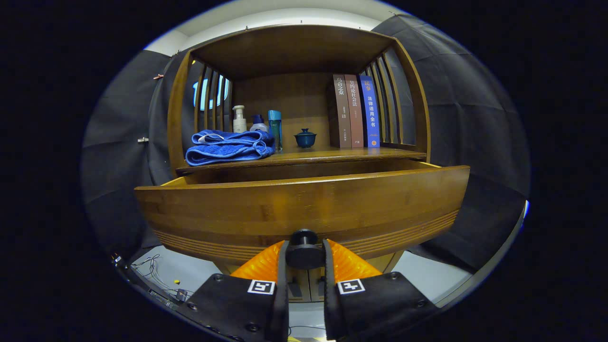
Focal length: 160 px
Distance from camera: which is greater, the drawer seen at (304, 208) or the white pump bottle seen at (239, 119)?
white pump bottle
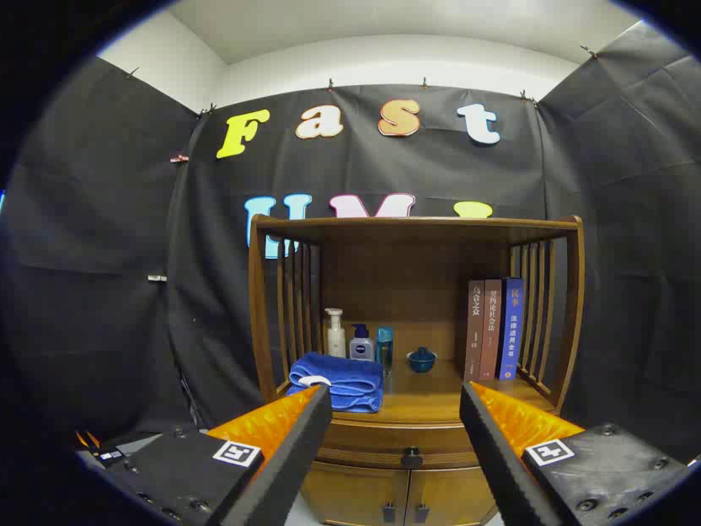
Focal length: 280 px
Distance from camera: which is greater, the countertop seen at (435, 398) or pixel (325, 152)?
pixel (325, 152)
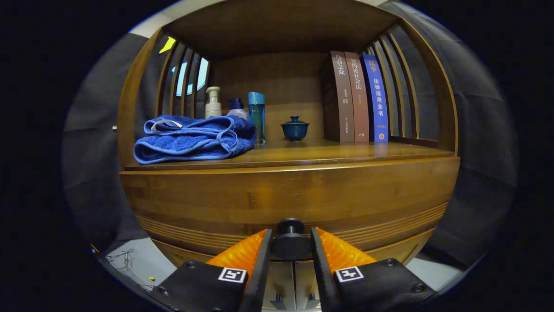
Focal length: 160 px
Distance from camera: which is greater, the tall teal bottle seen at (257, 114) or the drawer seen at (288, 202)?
tall teal bottle
